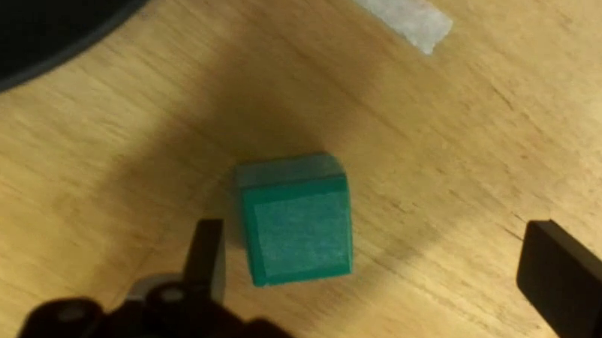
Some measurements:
| depth reading for the spot at pixel [378, 4] | 18 cm |
| the spot at pixel [398, 100] distance from lens | 19 cm |
| depth diff the spot at pixel [254, 20] - the spot at pixel [4, 81] | 6 cm |
| farther of the spot at pixel [103, 20] and the spot at pixel [414, 115] | The spot at pixel [414, 115] |
| the spot at pixel [378, 4] ↔ the spot at pixel [254, 20] distance | 4 cm |
| direct distance the spot at pixel [4, 81]–the spot at pixel [322, 252] | 10 cm |
| depth at the spot at pixel [322, 252] | 17 cm |
